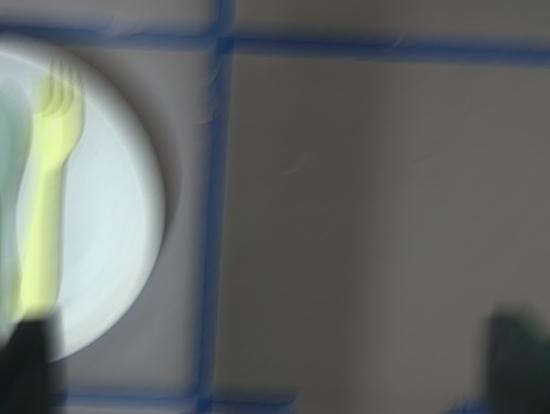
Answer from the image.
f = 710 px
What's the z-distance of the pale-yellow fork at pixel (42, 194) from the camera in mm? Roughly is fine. About 410 millimeters.
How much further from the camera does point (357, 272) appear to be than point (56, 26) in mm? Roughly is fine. Point (357, 272) is 64 millimeters farther back.
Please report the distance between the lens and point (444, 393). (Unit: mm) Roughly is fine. 488 millimeters from the camera.
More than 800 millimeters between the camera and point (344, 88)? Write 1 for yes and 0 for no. 0
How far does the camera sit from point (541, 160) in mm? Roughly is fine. I'd say 438 millimeters.
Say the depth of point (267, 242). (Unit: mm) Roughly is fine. Maybe 443 millimeters.
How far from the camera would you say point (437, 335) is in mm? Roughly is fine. I'd say 473 millimeters.
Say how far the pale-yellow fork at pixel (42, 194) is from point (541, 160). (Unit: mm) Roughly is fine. Estimated: 298 millimeters.
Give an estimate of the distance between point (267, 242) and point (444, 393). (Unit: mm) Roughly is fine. I get 159 millimeters.
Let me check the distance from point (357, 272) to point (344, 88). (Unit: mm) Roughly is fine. Roughly 117 millimeters in a straight line.
